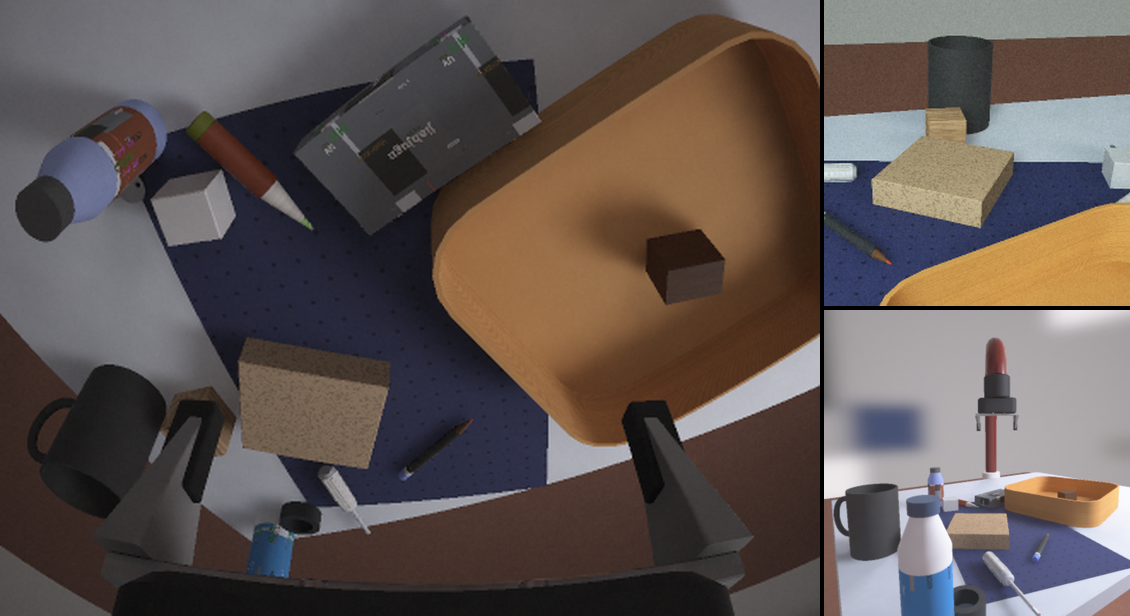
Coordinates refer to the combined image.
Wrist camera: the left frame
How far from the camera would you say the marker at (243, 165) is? 28.8cm
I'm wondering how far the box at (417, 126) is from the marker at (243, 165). 10.7cm
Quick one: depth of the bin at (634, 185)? 30.5cm
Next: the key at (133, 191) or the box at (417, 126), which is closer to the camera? the box
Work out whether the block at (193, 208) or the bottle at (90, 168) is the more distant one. the block
